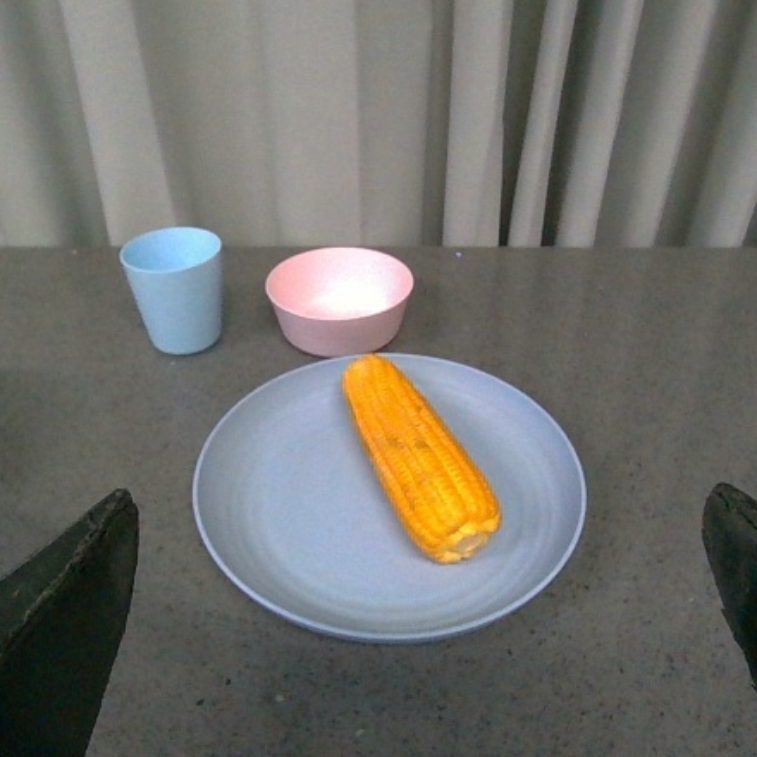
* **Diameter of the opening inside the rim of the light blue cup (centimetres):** 7.0
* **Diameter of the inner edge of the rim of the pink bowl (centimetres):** 11.2
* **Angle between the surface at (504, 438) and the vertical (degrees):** 68
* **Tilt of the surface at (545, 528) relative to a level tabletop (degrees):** 29
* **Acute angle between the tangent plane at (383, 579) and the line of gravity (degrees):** 88
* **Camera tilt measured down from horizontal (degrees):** 36
